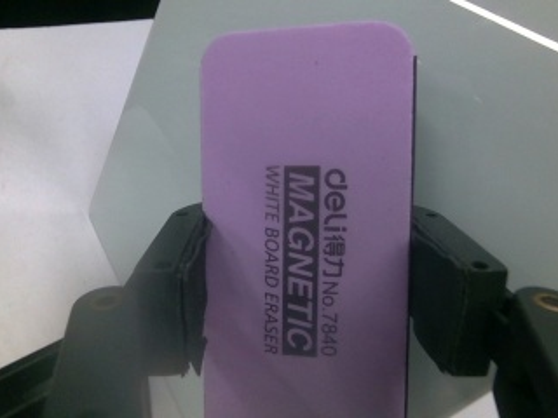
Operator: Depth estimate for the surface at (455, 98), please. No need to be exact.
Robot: approximately 0.11 meters
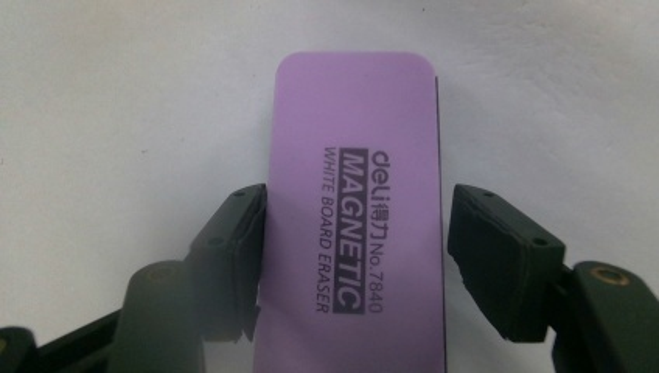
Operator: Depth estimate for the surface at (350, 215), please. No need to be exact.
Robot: approximately 0.08 meters
